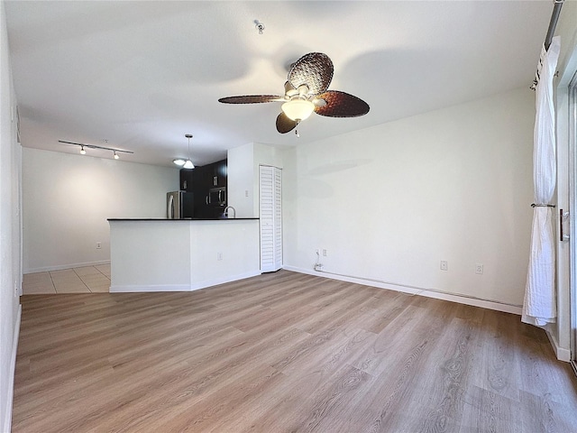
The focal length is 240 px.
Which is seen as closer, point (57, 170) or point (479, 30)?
point (479, 30)

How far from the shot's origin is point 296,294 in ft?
10.8

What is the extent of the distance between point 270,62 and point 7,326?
2573mm

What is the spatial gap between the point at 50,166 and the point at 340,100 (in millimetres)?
5925

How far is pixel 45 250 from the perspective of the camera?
188 inches

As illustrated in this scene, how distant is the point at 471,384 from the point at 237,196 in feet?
13.4

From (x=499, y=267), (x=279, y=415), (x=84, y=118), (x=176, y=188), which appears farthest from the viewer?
(x=176, y=188)

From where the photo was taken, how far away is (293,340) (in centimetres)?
208

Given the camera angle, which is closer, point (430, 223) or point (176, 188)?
point (430, 223)

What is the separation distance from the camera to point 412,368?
1701 millimetres

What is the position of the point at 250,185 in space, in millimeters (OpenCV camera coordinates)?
(-702, -570, 4418)

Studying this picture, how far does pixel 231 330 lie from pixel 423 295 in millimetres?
2464

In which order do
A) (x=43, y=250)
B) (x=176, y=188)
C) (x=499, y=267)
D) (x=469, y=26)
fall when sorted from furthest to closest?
1. (x=176, y=188)
2. (x=43, y=250)
3. (x=499, y=267)
4. (x=469, y=26)

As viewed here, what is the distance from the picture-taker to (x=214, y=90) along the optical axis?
97.5 inches

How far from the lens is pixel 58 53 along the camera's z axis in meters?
1.89

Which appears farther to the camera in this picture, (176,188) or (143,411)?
(176,188)

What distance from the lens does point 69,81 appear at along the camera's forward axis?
2.29 meters

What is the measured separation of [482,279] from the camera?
2756 mm

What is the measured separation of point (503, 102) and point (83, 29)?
3.85m

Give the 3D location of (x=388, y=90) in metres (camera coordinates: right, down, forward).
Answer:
(1.04, -1.31, 2.51)

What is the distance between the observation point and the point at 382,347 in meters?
1.96

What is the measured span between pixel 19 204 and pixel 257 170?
351 centimetres

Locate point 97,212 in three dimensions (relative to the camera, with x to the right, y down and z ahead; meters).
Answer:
(-4.28, -0.09, 5.41)
